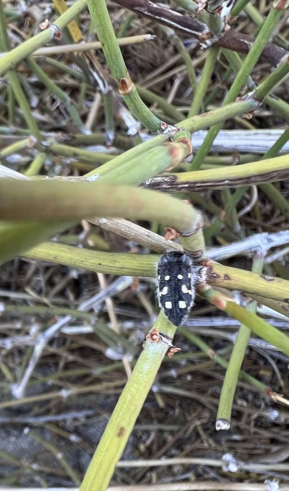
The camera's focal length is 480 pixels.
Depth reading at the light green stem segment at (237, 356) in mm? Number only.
80
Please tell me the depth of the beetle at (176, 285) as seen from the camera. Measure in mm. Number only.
69
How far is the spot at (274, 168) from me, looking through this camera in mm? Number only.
59
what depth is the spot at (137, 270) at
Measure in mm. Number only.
71
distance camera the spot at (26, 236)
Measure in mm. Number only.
41
